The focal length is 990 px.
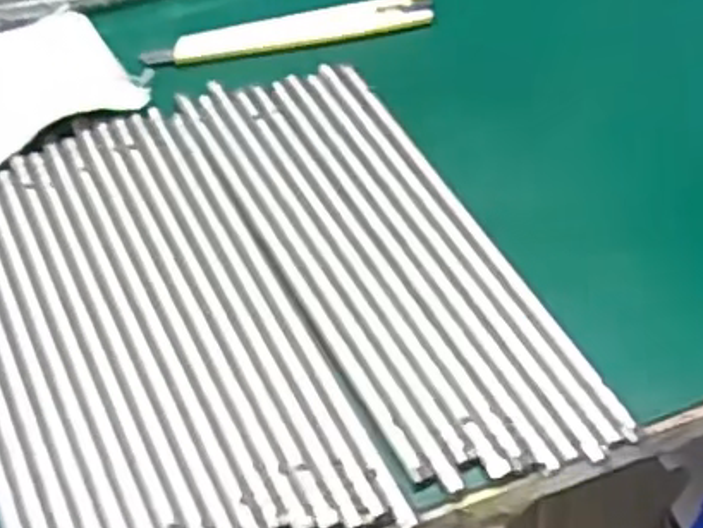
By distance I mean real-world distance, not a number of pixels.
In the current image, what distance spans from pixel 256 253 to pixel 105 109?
0.11 meters

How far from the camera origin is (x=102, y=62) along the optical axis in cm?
46.6

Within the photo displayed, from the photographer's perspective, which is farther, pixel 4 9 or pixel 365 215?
pixel 4 9

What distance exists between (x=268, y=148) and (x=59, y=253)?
10.1 cm

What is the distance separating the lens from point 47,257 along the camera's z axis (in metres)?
0.40

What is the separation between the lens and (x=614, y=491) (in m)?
1.06

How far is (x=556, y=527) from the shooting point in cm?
107.0

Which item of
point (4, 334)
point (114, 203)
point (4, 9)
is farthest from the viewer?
point (4, 9)

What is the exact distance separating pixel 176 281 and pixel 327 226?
6.6 cm

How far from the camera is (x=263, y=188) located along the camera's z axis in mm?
422

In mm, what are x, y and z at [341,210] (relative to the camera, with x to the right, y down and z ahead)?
(-4, -22, 413)

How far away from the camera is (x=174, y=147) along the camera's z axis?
438 millimetres

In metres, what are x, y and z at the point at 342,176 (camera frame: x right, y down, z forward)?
(-0.004, -0.037, 0.423)

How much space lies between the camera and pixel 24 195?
16.74 inches

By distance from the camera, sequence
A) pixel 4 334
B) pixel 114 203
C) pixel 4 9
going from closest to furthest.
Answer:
pixel 4 334 → pixel 114 203 → pixel 4 9

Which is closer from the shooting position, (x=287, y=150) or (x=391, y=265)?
(x=391, y=265)

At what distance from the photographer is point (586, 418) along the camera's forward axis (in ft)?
1.15

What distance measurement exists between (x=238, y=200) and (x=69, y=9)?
0.15 meters

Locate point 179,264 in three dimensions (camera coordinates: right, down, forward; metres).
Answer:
(-0.070, 0.000, 0.401)

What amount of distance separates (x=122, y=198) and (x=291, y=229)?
76 mm

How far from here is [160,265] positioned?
0.40 meters

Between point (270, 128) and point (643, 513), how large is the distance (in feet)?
2.52
